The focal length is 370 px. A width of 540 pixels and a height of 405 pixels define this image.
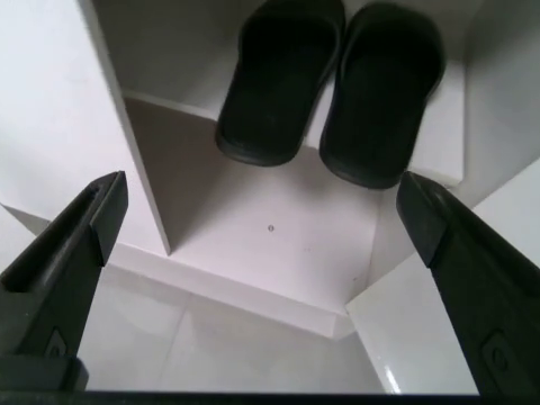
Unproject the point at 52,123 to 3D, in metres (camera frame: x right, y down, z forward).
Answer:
(-0.157, -0.057, 0.252)

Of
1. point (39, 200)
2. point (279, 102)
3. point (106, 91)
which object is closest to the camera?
point (106, 91)

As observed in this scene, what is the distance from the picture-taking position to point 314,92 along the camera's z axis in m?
0.29

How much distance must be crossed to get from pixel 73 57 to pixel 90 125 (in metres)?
0.06

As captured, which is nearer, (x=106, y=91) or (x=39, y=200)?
(x=106, y=91)

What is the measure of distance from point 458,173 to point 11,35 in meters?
0.31

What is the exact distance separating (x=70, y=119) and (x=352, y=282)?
34.3cm

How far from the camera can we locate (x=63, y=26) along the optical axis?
0.562 ft

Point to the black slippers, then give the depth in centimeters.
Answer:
(372, 110), 28.8 centimeters

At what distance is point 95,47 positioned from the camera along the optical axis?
0.18 meters

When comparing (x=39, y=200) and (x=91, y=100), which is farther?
(x=39, y=200)

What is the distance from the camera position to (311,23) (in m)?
0.29

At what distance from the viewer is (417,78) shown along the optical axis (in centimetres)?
29.8

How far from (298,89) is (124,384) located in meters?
0.46

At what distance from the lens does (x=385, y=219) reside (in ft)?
1.48

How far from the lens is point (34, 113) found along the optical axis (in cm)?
24.5

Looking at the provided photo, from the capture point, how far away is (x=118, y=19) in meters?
0.36

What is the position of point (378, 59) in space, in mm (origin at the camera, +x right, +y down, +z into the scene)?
(86, -114, 299)
